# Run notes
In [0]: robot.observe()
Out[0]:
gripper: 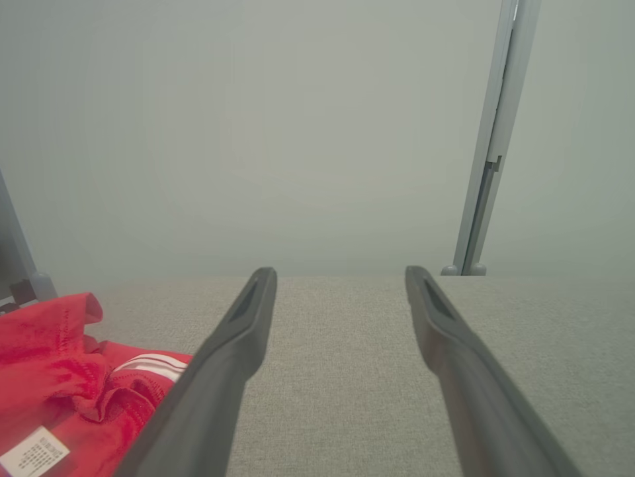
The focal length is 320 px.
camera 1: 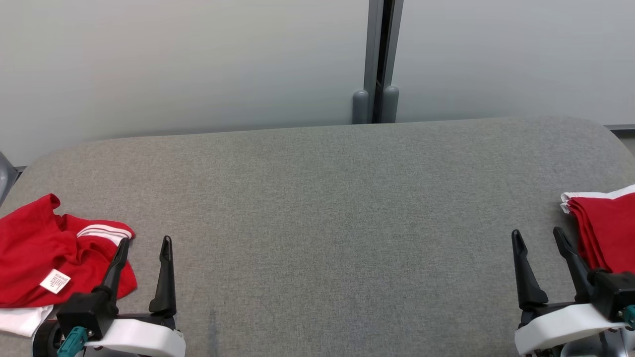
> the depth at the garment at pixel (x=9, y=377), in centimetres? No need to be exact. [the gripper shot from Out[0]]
About 21 cm
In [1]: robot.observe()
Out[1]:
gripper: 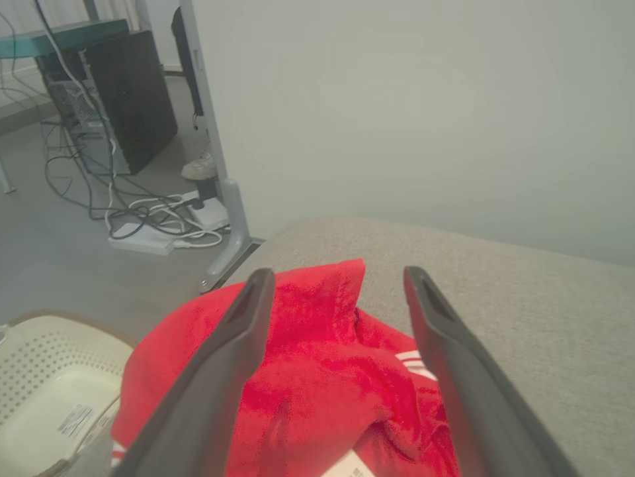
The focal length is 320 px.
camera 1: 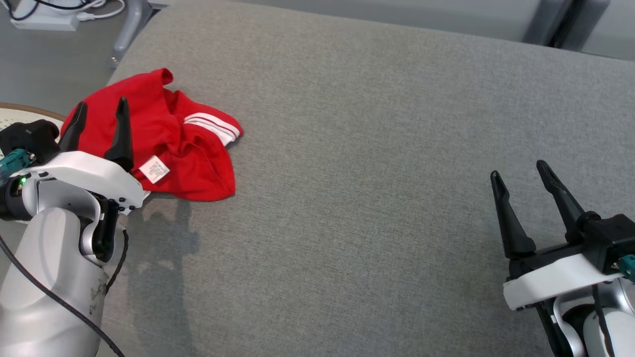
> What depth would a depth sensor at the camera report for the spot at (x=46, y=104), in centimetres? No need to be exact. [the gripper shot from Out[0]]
About 64 cm
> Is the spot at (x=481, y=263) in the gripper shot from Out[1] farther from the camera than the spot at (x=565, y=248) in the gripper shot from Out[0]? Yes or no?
No
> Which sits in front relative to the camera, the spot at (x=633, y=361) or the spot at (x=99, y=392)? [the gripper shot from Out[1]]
The spot at (x=633, y=361)
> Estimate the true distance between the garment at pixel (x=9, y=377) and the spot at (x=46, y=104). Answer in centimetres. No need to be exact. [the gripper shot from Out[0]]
About 63 cm
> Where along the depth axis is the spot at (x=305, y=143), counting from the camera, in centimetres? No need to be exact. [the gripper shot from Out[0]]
About 68 cm
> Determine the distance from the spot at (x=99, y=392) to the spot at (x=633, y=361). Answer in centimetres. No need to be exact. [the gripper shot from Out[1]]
About 82 cm
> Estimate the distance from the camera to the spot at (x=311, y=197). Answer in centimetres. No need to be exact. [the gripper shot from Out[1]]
About 75 cm
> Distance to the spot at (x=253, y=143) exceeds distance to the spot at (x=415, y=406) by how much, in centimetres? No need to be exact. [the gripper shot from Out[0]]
About 42 cm
